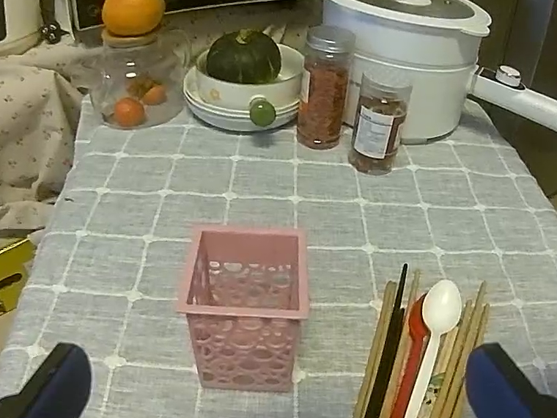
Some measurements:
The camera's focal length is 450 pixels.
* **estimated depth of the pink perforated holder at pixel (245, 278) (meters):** 0.33
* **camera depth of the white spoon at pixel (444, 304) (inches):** 14
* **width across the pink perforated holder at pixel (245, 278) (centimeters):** 8
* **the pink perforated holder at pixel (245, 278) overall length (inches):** 5
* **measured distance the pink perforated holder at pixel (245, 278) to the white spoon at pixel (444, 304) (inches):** 7
